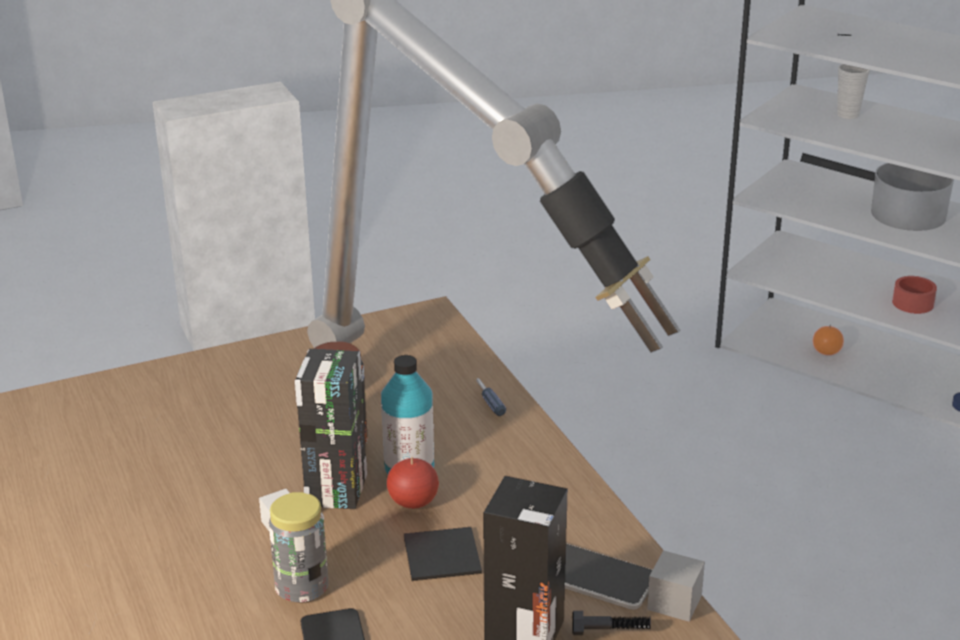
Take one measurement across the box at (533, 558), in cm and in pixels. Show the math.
Physical size ≈ 9.5 cm
Edges: (483, 557), (565, 559)
Size in pixels = sqrt((565 - 483)^2 + (559 - 557)^2) = 82 px
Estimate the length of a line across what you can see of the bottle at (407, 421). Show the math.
Physical size ≈ 13.8 cm
Edges: (404, 355), (409, 457)
Size in pixels = sqrt((409 - 404)^2 + (457 - 355)^2) = 102 px
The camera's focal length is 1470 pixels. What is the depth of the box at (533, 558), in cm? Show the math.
Distance from the camera = focal length * physical size / size in pixels = 1470 * 9.5 / 82 = 170.3 cm
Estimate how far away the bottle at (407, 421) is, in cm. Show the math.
Distance from the camera = focal length * physical size / size in pixels = 1470 * 13.8 / 102 = 198.9 cm
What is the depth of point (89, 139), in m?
4.742
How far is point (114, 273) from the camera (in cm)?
395.3
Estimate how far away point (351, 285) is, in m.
2.047
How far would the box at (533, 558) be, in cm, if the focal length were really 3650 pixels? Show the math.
Distance from the camera = focal length * physical size / size in pixels = 3650 * 9.5 / 82 = 422.9 cm
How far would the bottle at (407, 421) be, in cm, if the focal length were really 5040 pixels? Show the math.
Distance from the camera = focal length * physical size / size in pixels = 5040 * 13.8 / 102 = 681.9 cm
